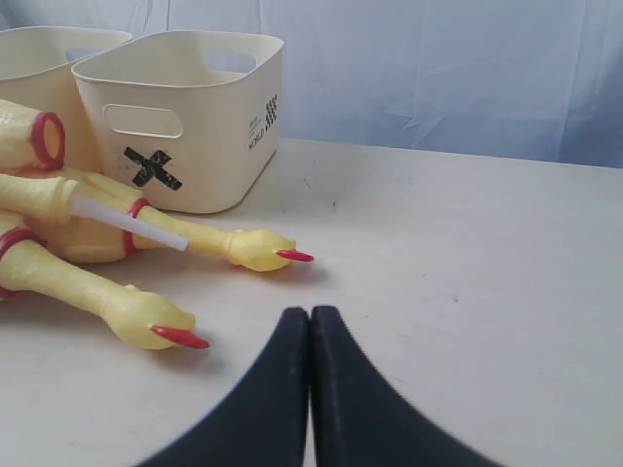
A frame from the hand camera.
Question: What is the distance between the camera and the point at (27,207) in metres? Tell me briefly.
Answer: Around 0.362 m.

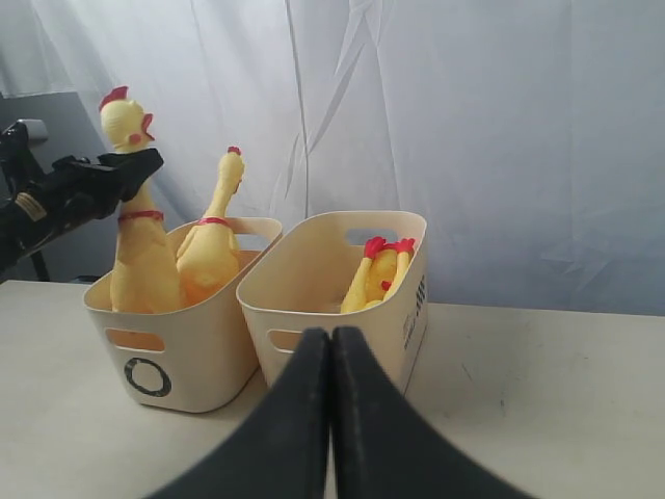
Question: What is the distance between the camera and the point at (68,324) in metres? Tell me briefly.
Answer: Around 0.825 m.

